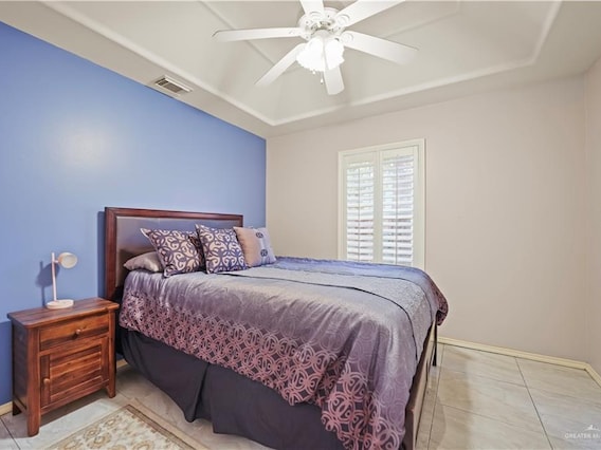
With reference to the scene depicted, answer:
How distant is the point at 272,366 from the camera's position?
4.67 feet

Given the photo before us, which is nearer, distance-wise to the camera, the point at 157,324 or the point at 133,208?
the point at 157,324

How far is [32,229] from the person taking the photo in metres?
1.88

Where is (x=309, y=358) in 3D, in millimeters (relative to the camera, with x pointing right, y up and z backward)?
(38, -621, -1318)

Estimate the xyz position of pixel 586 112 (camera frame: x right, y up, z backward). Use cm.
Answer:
(241, 95, -252)

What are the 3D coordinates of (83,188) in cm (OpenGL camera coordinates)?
(-172, 29, -215)

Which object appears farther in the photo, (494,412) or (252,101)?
(252,101)

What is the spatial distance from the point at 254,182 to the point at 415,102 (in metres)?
2.21

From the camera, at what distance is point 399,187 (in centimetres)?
327

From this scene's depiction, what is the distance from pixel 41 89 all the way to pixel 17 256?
1.19m

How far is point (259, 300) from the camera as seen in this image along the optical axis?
157cm

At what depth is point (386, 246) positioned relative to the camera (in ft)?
10.9

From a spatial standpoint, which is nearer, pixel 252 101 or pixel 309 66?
pixel 309 66

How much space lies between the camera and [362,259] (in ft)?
11.4

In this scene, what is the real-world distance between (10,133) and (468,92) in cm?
381

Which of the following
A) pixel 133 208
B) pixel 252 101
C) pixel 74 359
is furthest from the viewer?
pixel 252 101

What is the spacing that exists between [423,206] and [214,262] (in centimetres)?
228

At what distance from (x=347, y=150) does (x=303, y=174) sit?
0.70m

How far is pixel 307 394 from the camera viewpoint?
4.20 feet

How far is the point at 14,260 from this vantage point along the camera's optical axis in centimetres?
180

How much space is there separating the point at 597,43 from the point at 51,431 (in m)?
4.45

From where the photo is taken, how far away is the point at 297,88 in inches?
131

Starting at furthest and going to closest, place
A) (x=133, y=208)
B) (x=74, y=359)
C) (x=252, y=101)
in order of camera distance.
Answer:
(x=252, y=101), (x=133, y=208), (x=74, y=359)
